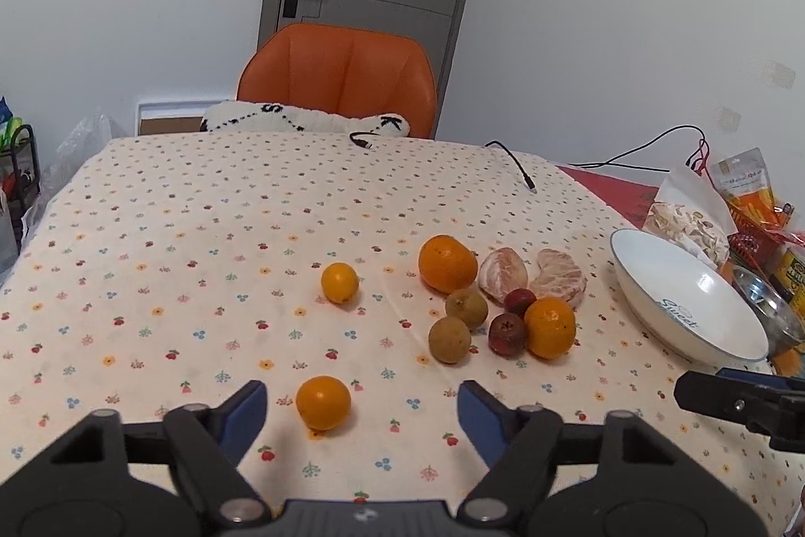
width of the small orange fruit at column 324, row 398 in scene = 2.5 cm
width of the yellow fruit at column 339, row 280 in scene = 2.4 cm
farther target (the rack at column 22, row 148, the yellow fruit at column 339, row 280) = the rack
real distance the yellow fruit at column 339, row 280 to the rack at column 22, row 148 = 176.0 cm
